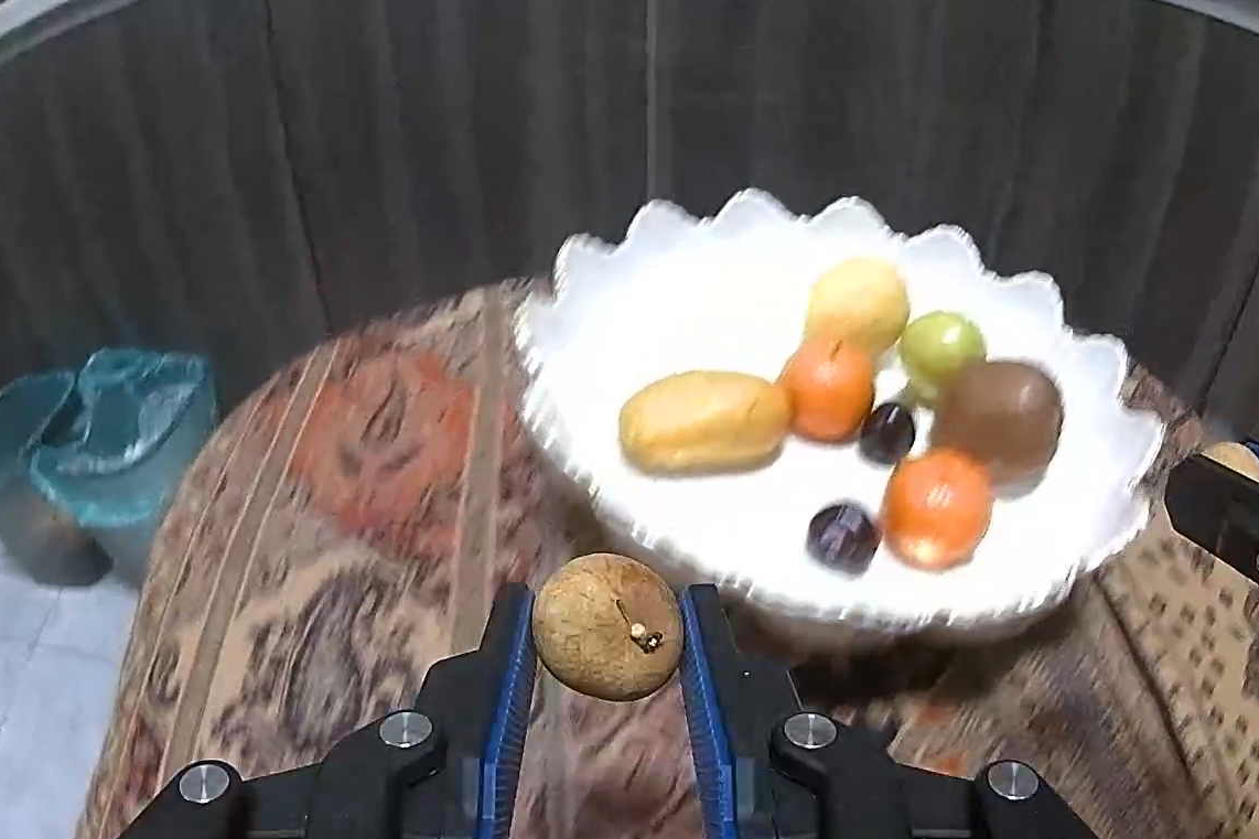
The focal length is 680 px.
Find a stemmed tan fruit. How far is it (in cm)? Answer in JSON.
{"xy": [608, 639], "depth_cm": 10.7}
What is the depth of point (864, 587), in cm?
24.3
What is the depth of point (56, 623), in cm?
76.5
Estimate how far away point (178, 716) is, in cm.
19.6
